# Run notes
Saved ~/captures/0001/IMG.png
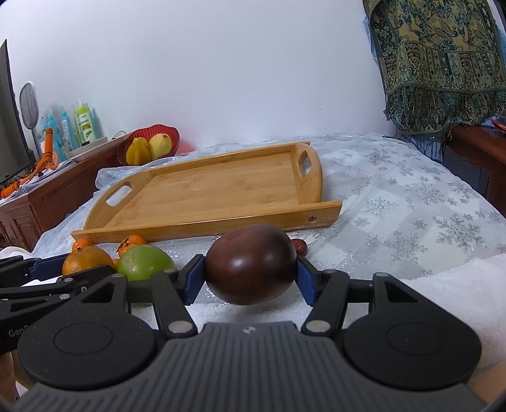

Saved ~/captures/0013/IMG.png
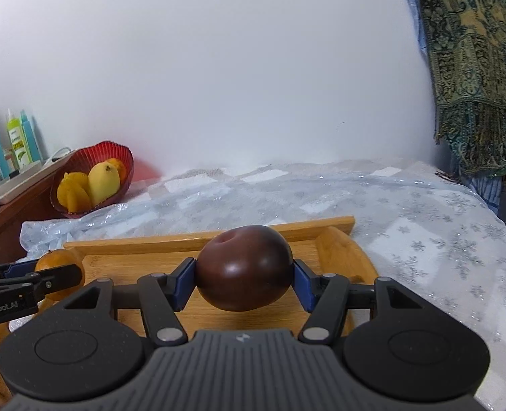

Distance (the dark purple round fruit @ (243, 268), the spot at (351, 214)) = 22.3 cm.
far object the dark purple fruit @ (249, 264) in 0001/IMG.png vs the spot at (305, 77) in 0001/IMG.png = The spot at (305, 77) in 0001/IMG.png.
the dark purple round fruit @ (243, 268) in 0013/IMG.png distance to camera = 11.8 cm.
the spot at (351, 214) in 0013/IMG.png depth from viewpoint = 30.0 cm.
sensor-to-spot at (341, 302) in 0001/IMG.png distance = 7.0 cm.
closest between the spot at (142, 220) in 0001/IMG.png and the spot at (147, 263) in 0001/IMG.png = The spot at (147, 263) in 0001/IMG.png.
